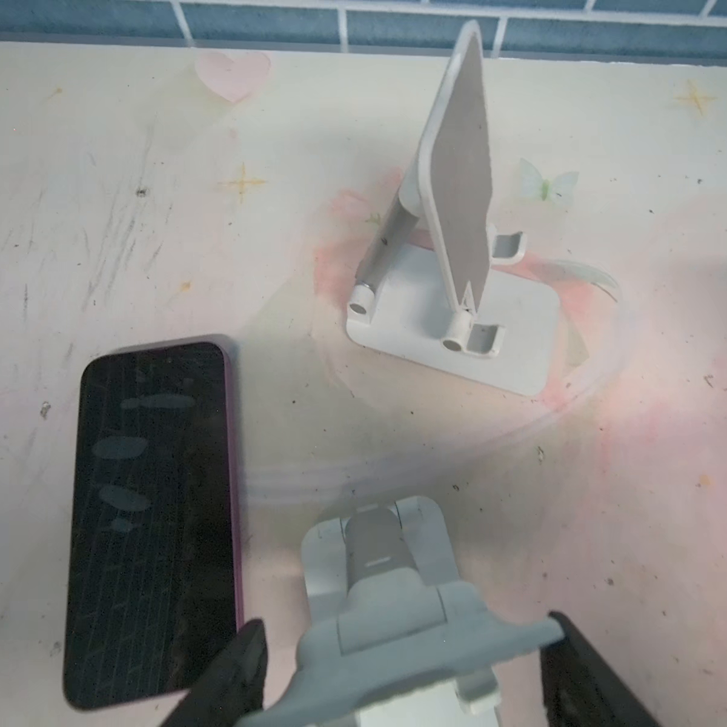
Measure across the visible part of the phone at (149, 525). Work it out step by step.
Real size ≈ 7.4 cm
Edge pixels: (71, 522), (236, 530)
Size in pixels = sqrt((236 - 71)^2 + (530 - 522)^2) = 165 px
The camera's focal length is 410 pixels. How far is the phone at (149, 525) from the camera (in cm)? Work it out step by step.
Depth = focal length * real size / size in pixels = 410 * 7.4 / 165 = 18.4 cm
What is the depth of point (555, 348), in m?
0.232
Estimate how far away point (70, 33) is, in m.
0.322
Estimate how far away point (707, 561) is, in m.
0.199
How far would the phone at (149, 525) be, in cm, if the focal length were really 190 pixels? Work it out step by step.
Depth = focal length * real size / size in pixels = 190 * 7.4 / 165 = 8.5 cm
